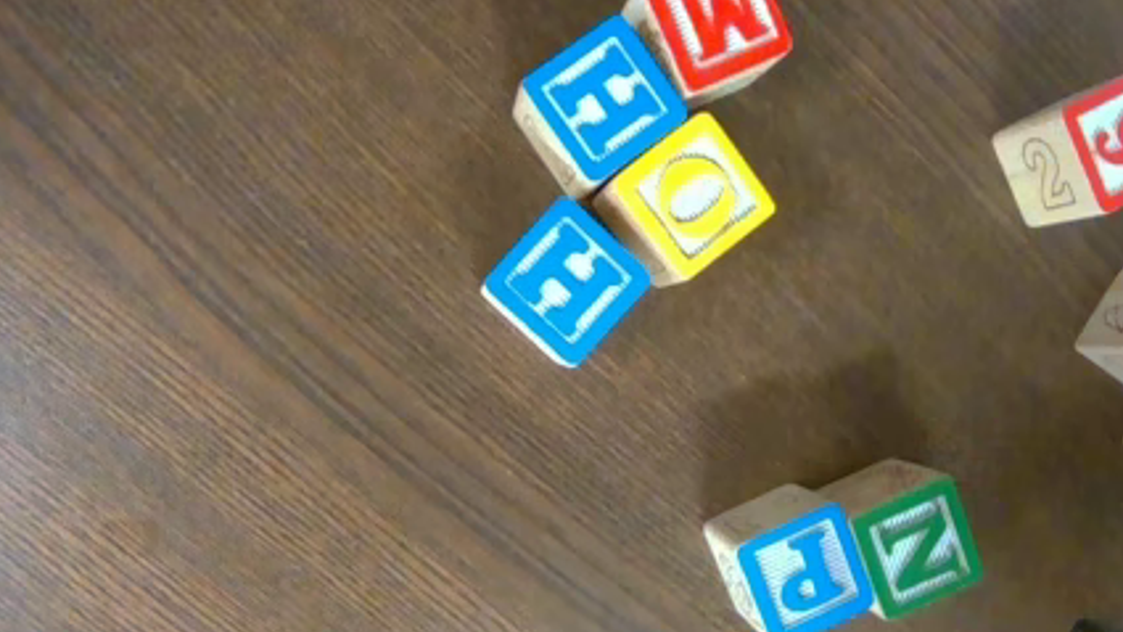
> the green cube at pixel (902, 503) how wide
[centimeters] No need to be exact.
3 centimeters
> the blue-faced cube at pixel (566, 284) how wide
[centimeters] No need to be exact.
3 centimeters
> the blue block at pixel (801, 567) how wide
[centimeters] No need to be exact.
3 centimeters
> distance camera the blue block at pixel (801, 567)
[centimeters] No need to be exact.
22 centimeters
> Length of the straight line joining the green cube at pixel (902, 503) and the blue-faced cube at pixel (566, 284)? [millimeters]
103 millimeters
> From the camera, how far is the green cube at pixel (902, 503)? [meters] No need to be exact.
0.22 meters
